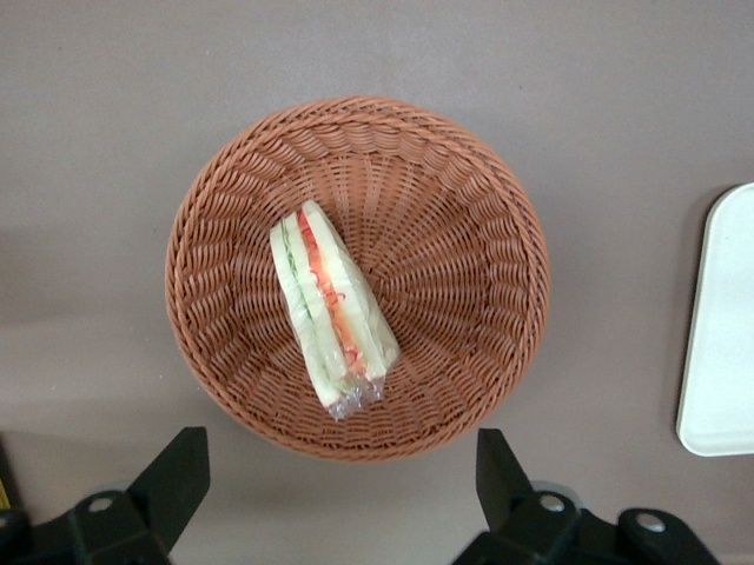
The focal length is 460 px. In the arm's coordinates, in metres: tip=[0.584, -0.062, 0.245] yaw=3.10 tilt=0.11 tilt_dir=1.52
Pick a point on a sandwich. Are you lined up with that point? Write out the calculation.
Sandwich: at (331, 300)
Where the gripper would land: (360, 307)
Offset right in the picture ≈ -0.020 m
Offset up in the picture ≈ 0.002 m
Picture right, in the arm's axes = (cos(yaw), sin(yaw)) = (cos(3.10), sin(3.10)) = (-0.999, 0.042)
Picture up, in the arm's axes = (-sin(yaw), cos(yaw)) = (-0.042, -0.999)
Move = offset right * picture right + offset up * picture up = -0.020 * (-0.999, 0.042) + 0.002 * (-0.042, -0.999) = (0.020, -0.003) m
Target = tip + move = (0.584, -0.062) + (0.020, -0.003) = (0.604, -0.065) m
Length of the move = sqrt(0.020^2 + (-0.003)^2) = 0.02022 m
Lined up (within 0.02 m)? 0.02022 >= 0.02, so no
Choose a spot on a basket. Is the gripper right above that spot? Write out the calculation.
Basket: at (471, 271)
Where the gripper would land: (360, 307)
Offset right in the picture ≈ 0.090 m
Offset up in the picture ≈ 0.004 m
Picture right, in the arm's axes = (cos(yaw), sin(yaw)) = (cos(3.10), sin(3.10)) = (-0.999, 0.042)
Picture up, in the arm's axes = (-sin(yaw), cos(yaw)) = (-0.042, -0.999)
Move = offset right * picture right + offset up * picture up = 0.090 * (-0.999, 0.042) + 0.004 * (-0.042, -0.999) = (-0.090, 0.000) m
Target = tip + move = (0.584, -0.062) + (-0.090, 0.000) = (0.494, -0.062) m
Length of the move = sqrt((-0.090)^2 + 0.000^2) = 0.090 m
Lined up (within 0.02 m)? 0.090 >= 0.02, so no
